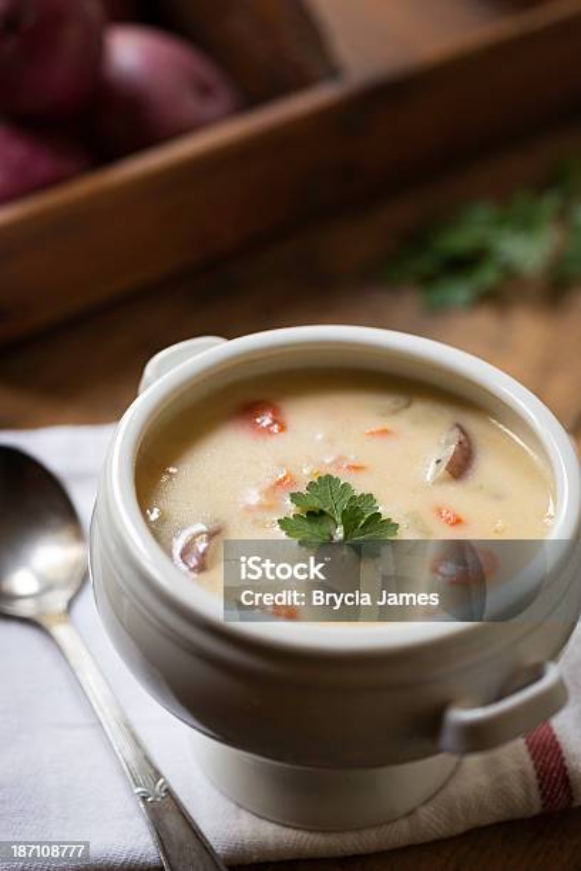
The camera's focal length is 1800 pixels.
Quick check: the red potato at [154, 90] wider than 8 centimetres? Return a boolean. False
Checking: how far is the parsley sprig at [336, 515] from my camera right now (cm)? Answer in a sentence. The parsley sprig at [336, 515] appears at a camera distance of 43.4 centimetres.
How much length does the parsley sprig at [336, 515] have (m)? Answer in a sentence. Measured end to end, the parsley sprig at [336, 515] is approximately 0.028 metres.
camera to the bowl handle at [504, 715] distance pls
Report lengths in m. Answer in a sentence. Seen from the camera, the bowl handle at [504, 715] lies at a depth of 0.396 metres.
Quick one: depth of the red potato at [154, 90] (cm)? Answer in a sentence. Seen from the camera, the red potato at [154, 90] lies at a depth of 70.0 centimetres.
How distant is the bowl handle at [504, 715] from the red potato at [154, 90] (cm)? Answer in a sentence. The distance from the red potato at [154, 90] to the bowl handle at [504, 715] is 37.4 centimetres.
